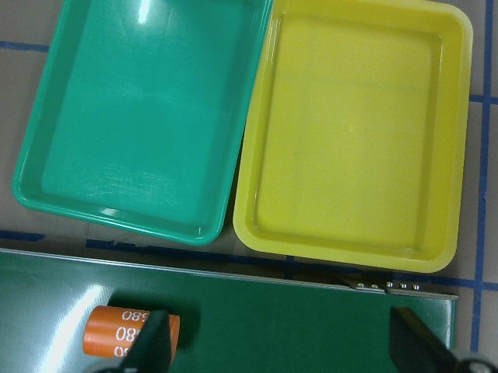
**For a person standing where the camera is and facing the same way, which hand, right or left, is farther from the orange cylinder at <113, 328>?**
Right.

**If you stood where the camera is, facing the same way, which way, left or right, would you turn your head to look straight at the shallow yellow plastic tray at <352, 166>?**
Right.

